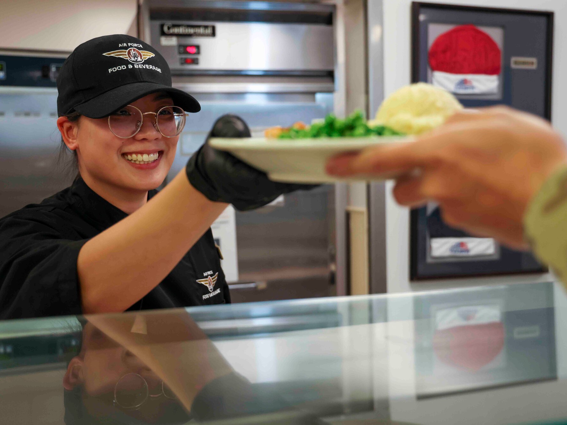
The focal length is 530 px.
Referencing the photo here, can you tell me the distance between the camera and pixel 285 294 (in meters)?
2.46

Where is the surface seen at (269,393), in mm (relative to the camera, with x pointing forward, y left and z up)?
(594, 16, -203)

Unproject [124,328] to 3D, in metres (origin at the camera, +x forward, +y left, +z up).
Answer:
(0.76, 0.23, -0.17)

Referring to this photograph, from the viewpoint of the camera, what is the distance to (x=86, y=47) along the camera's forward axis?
1040 mm

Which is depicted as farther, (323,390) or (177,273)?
(177,273)

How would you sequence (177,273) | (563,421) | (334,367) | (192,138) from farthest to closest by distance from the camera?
(192,138), (177,273), (334,367), (563,421)

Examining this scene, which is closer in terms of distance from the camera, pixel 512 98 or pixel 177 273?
pixel 177 273

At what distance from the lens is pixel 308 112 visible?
2435 mm

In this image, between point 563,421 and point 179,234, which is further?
point 179,234

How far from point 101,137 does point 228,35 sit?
1.43 m

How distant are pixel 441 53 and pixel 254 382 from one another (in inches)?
83.6

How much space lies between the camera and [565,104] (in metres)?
2.59

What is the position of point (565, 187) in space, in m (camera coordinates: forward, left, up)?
(0.35, -0.19, 0.02)

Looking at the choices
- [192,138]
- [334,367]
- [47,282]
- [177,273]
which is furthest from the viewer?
[192,138]

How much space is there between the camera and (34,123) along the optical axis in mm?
2173

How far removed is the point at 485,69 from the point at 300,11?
35.2 inches

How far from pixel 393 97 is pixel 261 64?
1798 millimetres

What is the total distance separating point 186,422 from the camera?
535 mm

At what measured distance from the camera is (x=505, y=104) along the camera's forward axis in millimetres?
2528

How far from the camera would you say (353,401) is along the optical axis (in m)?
0.59

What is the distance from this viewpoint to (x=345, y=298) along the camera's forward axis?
0.97m

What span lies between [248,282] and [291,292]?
0.71ft

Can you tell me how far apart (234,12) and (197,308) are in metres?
1.78
